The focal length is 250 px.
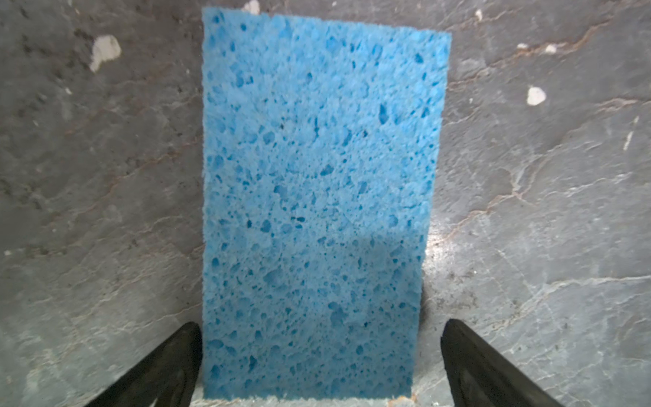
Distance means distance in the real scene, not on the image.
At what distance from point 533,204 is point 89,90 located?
173 mm

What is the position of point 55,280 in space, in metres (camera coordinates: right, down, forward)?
(-0.103, 0.028, 0.094)

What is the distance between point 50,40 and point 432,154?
0.438 ft

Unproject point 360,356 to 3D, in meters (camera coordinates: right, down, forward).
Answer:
(0.012, 0.051, 0.090)

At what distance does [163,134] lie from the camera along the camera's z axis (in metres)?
0.089

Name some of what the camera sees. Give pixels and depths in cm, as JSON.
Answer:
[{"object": "loose blue sponge", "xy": [313, 198], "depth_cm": 8.1}, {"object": "worktop", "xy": [83, 178], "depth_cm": 8.9}]

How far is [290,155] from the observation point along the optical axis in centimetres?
7.8

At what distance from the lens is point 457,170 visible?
0.324ft

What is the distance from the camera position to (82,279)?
0.095 m

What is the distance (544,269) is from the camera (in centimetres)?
10.9

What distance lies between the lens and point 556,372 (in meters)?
0.118

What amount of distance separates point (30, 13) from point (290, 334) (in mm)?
134

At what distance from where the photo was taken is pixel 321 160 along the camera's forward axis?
0.262ft

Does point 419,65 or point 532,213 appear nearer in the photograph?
point 419,65

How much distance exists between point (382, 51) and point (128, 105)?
0.089 metres

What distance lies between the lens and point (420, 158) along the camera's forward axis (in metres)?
0.082

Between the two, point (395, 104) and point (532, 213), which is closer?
point (395, 104)

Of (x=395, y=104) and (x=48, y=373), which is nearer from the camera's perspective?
(x=395, y=104)
